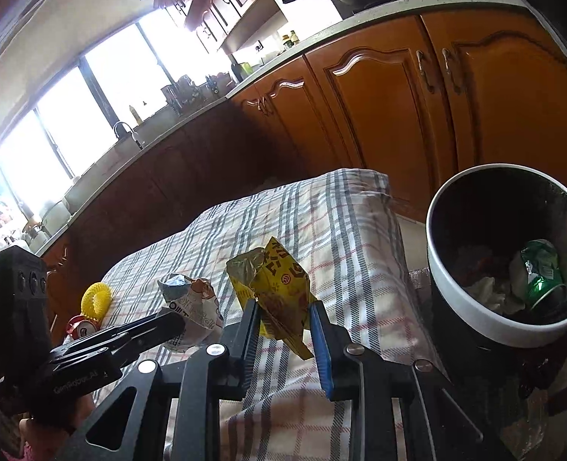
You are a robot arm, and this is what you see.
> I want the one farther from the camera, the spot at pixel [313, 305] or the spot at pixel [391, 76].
Of the spot at pixel [313, 305] and the spot at pixel [391, 76], the one with the larger depth is the spot at pixel [391, 76].
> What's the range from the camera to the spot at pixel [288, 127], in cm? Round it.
From the viewpoint of this photo, the spot at pixel [288, 127] is 108 centimetres away.
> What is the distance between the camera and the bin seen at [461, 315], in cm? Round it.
The camera sees the bin seen at [461, 315] at a depth of 12 centimetres.
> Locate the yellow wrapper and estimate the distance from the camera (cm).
[277, 284], 12 centimetres
